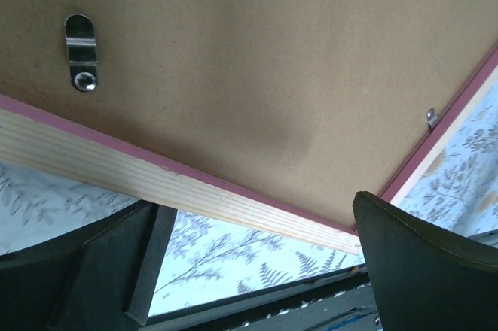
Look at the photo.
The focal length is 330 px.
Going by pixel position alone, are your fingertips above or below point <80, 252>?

Above.

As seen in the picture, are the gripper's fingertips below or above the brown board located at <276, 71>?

Below.

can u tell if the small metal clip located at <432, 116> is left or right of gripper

Right.

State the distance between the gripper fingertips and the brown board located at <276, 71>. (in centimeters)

5.7cm.

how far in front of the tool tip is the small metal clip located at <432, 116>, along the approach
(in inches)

3.2in.

